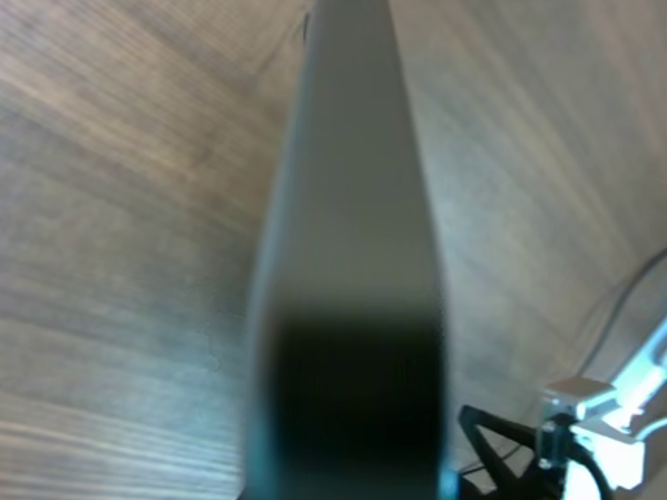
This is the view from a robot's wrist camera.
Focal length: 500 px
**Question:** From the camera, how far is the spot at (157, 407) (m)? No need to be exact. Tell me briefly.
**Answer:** The z-distance from the camera to the spot at (157, 407) is 0.27 m.

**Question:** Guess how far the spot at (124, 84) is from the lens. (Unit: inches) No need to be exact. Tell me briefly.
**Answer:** The spot at (124, 84) lies at roughly 8 in from the camera.

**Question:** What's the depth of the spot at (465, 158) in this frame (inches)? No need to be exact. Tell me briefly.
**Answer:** The spot at (465, 158) appears at a camera distance of 11 in.

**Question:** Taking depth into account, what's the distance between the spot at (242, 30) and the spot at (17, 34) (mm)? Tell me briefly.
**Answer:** As the crow flies, the spot at (242, 30) to the spot at (17, 34) is 79 mm.

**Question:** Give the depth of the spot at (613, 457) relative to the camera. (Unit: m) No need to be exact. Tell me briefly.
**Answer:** In this image, the depth of the spot at (613, 457) is roughly 0.27 m.

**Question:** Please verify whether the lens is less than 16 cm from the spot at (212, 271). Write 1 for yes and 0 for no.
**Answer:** 0

